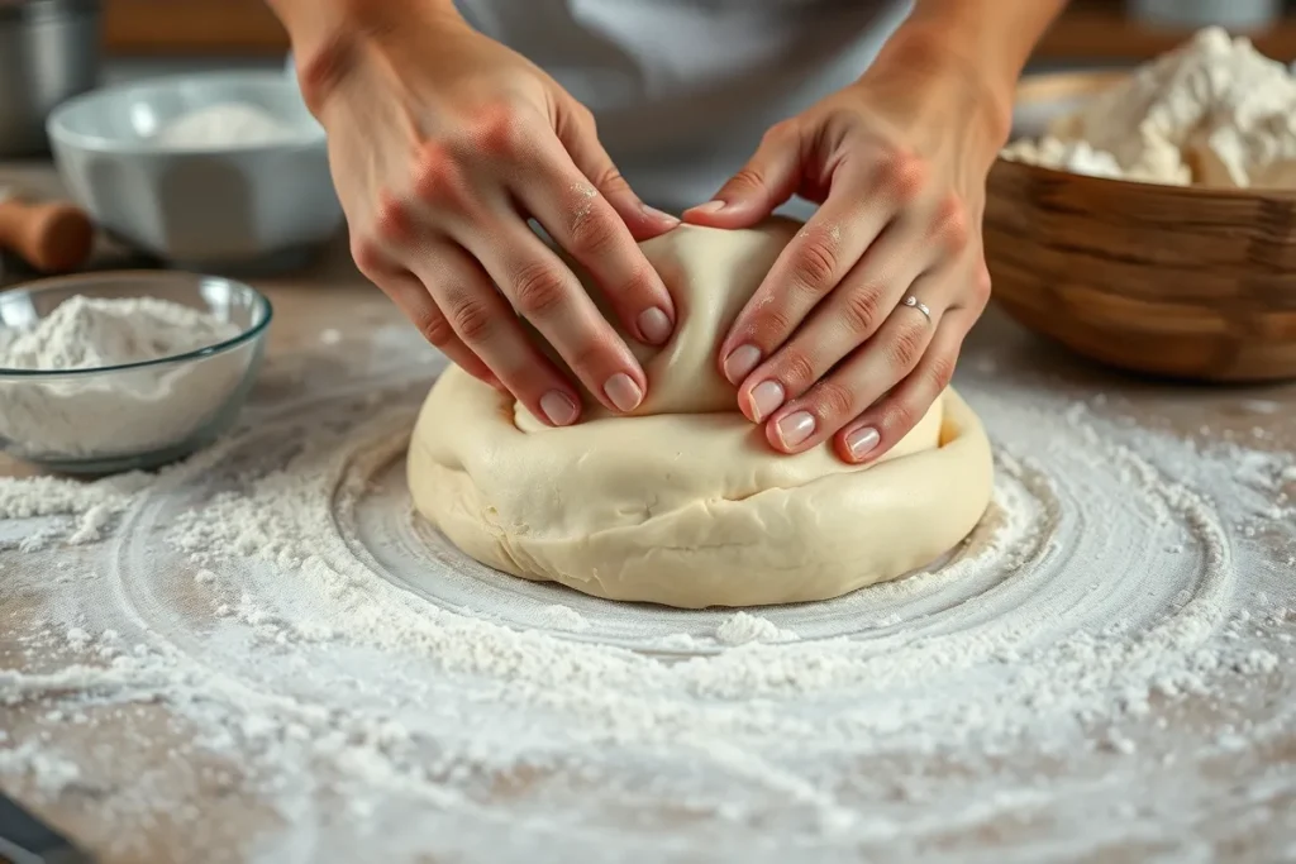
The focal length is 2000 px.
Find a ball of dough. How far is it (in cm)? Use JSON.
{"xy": [694, 469], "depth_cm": 83.1}
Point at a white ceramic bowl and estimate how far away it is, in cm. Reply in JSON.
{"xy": [200, 180], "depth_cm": 116.7}
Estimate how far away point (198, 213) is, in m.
1.180
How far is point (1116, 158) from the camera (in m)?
1.100
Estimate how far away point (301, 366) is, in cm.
109.4
